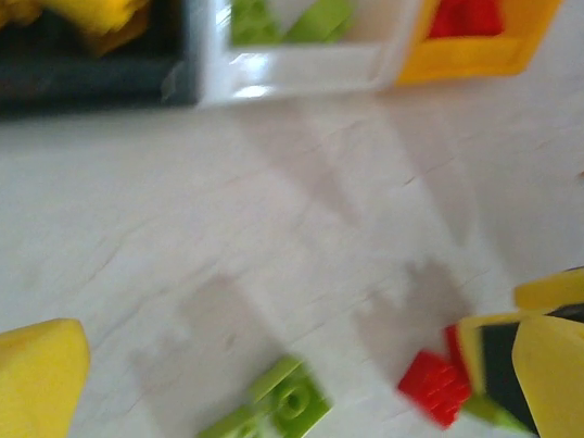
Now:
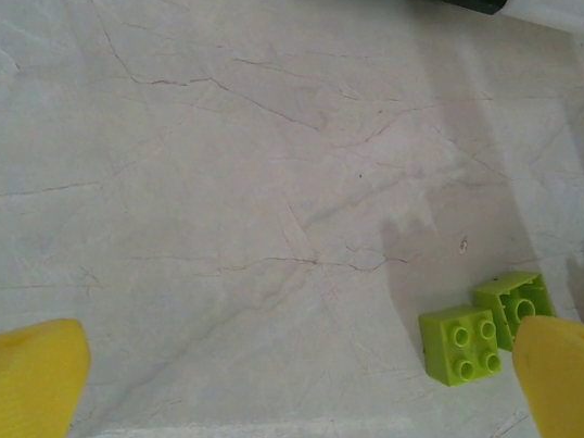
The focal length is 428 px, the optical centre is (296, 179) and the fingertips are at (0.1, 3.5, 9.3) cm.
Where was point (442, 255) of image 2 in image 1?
[208, 364]
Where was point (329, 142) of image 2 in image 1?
[45, 296]
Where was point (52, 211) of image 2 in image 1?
out of view
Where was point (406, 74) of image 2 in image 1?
[127, 189]
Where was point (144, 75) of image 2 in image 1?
out of view
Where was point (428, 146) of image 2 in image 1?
[168, 256]
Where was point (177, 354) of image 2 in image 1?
out of view
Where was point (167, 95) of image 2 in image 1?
out of view
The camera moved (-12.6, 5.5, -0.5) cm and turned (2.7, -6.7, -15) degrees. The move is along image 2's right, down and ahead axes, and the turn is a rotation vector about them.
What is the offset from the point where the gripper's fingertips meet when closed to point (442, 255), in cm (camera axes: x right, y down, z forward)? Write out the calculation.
Match in image 1: (208, 364)
Lens distortion: small
With the camera's turn undone = (208, 364) rotated by (-2.7, 6.7, 15) degrees = (210, 361)
Shift in x = 210 − 442 = -232 px
Pixels from centre = 210 − 296 = -86 px
Depth = (focal length × move right − pixels from centre × move ahead) ÷ shift = (428 × (-12.6) − (-86) × (-0.5)) ÷ (-232) = (-5392.8 − 43) ÷ (-232) = -5435.8 ÷ (-232) = 23.4 cm
Right of the camera = (x − centre x) × depth ÷ focal length = (442 − 296) × 23.4 ÷ 428 = 8.0 cm
Down from the camera = (y − centre y) × depth ÷ focal length = (255 − 179) × 23.4 ÷ 428 = 4.2 cm
From the fingertips = (right, down, depth) − fingertips = (8.0, 4.2, 23.4) − (0.1, 3.5, 9.3) = (7.9, 0.7, 14.1) cm
Between the fingers? no
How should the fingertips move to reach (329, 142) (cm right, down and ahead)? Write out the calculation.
Match in image 1: (45, 296)
Lens distortion: small
With the camera's turn undone = (45, 296) rotated by (-2.7, 6.7, 15) degrees = (83, 250)
Shift in x = 83 − 329 = -246 px
Pixels from centre = 83 − 296 = -213 px
Depth = (focal length × move right − pixels from centre × move ahead) ÷ shift = (428 × (-12.6) − (-213) × (-0.5)) ÷ (-246) = (-5392.8 − 106.5) ÷ (-246) = -5499.3 ÷ (-246) = 22.4 cm
Right of the camera = (x − centre x) × depth ÷ focal length = (329 − 296) × 22.4 ÷ 428 = 1.7 cm
Down from the camera = (y − centre y) × depth ÷ focal length = (142 − 179) × 22.4 ÷ 428 = -1.9 cm
From the fingertips = (right, down, depth) − fingertips = (1.7, -1.9, 22.4) − (0.1, 3.5, 9.3) = (1.6, -5.4, 13.1) cm
Between the fingers? no
